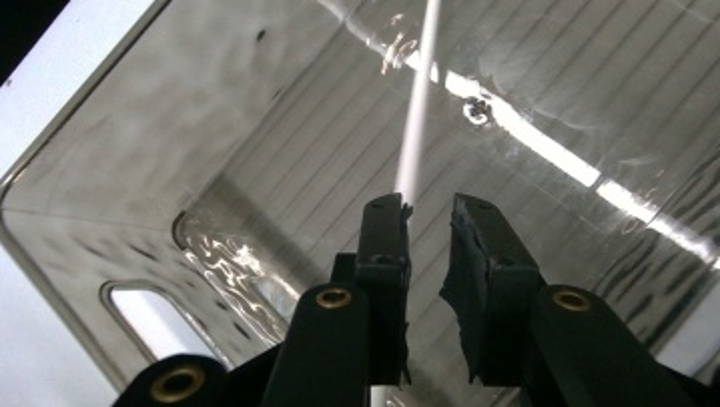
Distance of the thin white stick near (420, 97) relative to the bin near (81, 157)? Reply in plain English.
Straight-line distance, the bin near (81, 157) to the thin white stick near (420, 97): 12.4 centimeters.
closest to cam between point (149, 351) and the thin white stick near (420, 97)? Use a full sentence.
Looking at point (149, 351) and the thin white stick near (420, 97), the camera sits closer to point (149, 351).
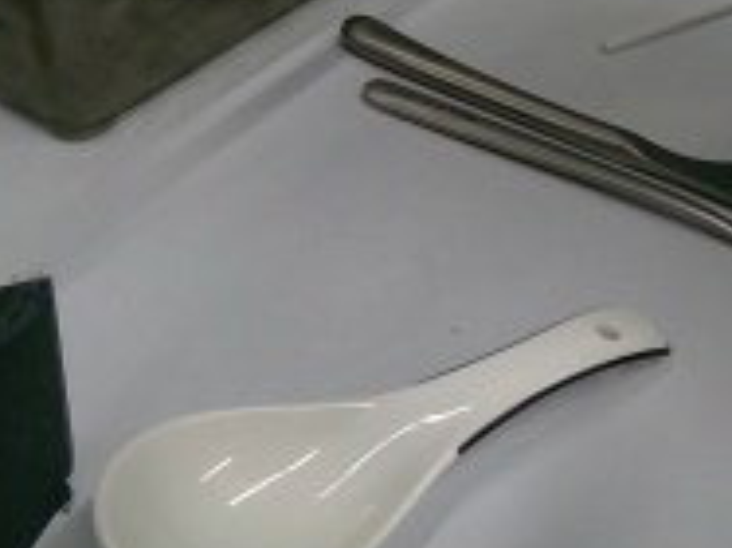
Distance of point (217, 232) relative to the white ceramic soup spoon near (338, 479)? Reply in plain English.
Straight-line distance, the white ceramic soup spoon near (338, 479) to point (217, 232): 8.1 centimeters.
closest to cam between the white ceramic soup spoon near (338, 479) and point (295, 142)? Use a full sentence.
Looking at the white ceramic soup spoon near (338, 479) and point (295, 142), the camera sits closer to the white ceramic soup spoon near (338, 479).
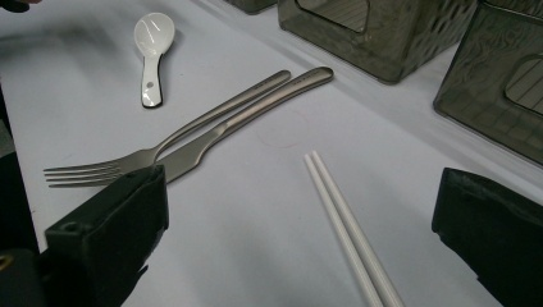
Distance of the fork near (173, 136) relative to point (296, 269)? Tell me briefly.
Straight-line distance, point (296, 269) to the fork near (173, 136): 12.8 centimeters.
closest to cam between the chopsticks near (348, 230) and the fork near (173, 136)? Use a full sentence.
Looking at the chopsticks near (348, 230) and the fork near (173, 136), the camera sits closer to the chopsticks.
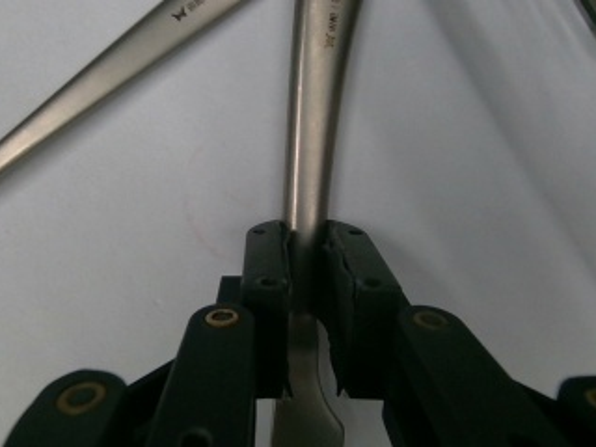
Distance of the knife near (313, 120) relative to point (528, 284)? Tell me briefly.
Straight-line distance, point (528, 284) to the knife near (313, 120): 7.3 centimeters.
